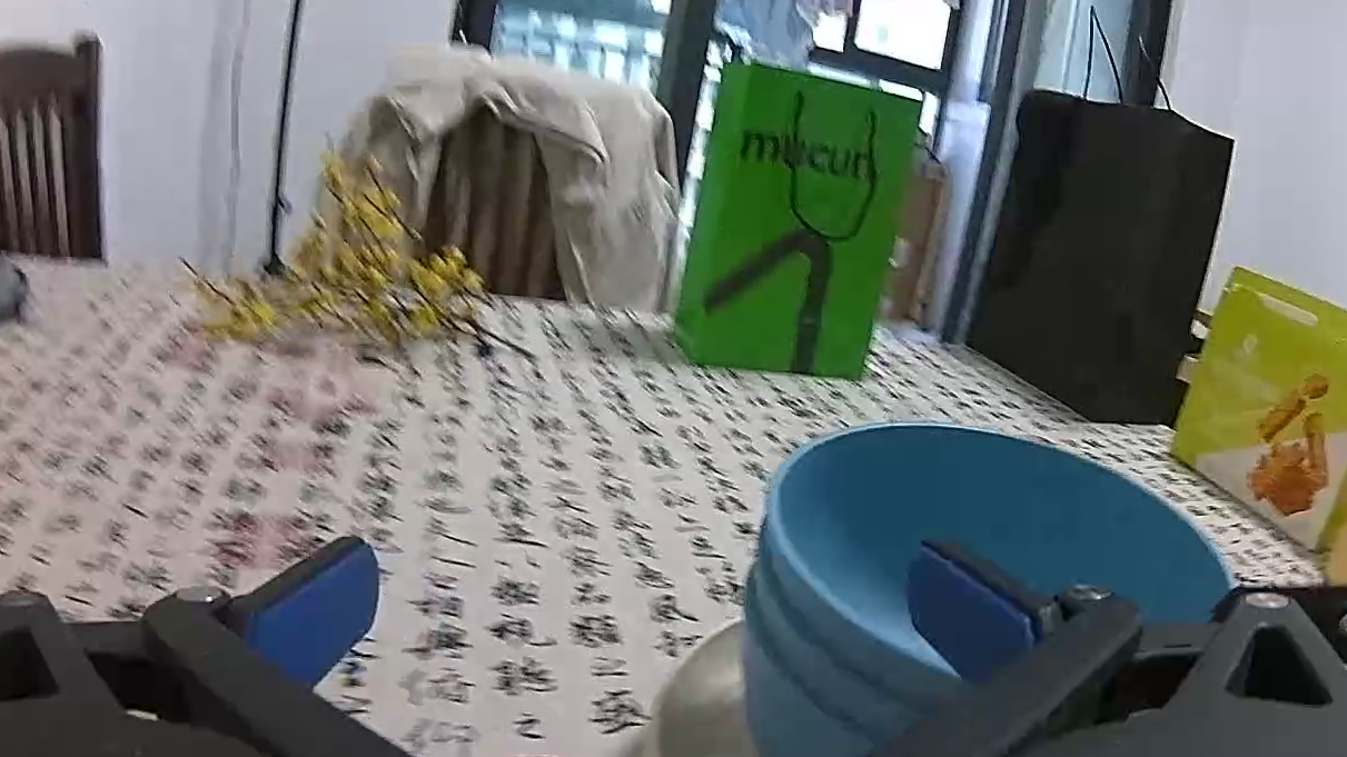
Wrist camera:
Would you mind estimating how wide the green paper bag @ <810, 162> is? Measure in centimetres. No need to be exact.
19 centimetres.
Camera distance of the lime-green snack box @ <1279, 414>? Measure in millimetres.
608 millimetres.
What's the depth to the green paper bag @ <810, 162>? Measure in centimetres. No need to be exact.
73 centimetres.
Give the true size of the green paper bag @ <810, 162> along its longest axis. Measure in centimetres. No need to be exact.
28 centimetres.
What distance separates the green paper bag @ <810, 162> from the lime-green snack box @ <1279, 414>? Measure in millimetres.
513 millimetres.
